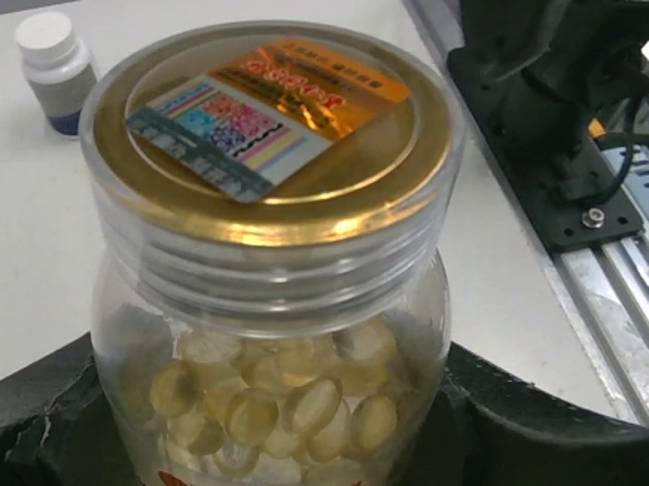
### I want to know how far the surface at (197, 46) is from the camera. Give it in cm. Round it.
7

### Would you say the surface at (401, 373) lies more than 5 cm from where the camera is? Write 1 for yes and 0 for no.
1

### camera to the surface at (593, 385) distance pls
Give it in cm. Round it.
36

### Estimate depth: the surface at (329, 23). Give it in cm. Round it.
52

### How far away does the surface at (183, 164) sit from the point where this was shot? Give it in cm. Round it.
6

